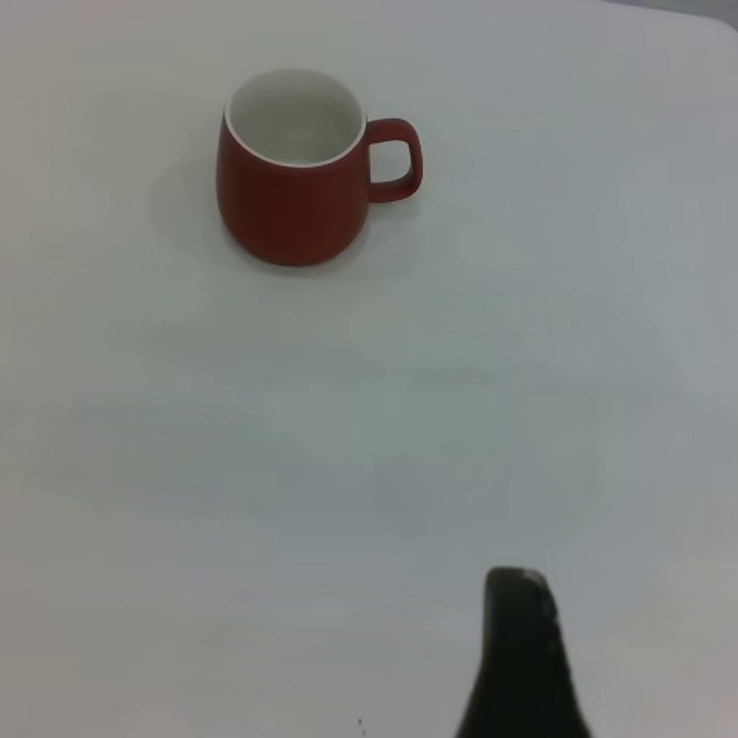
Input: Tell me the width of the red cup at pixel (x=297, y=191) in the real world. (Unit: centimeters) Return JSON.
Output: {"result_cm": 10.6}
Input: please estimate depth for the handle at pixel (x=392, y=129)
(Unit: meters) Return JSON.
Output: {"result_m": 0.568}
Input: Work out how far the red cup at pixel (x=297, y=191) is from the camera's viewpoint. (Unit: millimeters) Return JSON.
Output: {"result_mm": 521}
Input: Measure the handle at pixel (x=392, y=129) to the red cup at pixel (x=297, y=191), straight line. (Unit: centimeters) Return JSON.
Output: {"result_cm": 8.6}
